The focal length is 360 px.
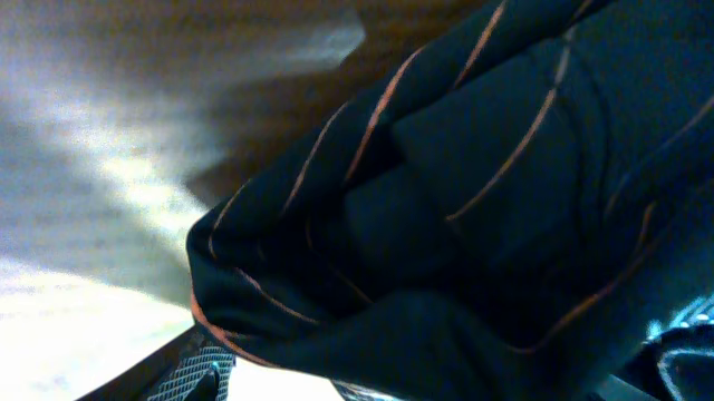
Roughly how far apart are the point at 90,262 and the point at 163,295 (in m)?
0.018

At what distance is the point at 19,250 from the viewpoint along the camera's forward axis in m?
0.067

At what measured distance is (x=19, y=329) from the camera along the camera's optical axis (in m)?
0.087

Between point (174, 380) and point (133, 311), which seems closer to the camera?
point (174, 380)

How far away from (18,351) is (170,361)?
0.206 feet

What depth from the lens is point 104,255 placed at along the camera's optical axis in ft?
0.236

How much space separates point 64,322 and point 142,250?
39mm

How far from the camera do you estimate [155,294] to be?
85 millimetres

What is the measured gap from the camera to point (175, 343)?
72 millimetres

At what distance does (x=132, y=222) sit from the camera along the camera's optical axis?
6.7 cm

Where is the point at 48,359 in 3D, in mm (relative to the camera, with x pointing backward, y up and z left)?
(-101, -45, 88)

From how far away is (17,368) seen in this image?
0.103 meters

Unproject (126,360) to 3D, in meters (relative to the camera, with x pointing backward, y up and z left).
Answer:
(-0.109, -0.048, 0.071)

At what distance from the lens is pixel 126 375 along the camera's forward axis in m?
0.060

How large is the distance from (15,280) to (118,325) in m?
0.027

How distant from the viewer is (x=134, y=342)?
102mm

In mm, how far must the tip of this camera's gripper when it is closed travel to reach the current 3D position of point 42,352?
86

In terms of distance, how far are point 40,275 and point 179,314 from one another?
0.032 metres

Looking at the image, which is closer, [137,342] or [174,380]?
[174,380]

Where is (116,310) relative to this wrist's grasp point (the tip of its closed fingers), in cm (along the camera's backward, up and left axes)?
(0.8, 0.7, 5.8)

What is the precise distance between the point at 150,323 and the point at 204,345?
26 millimetres

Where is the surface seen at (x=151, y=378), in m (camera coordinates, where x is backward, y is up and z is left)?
(-0.062, -0.030, 0.036)
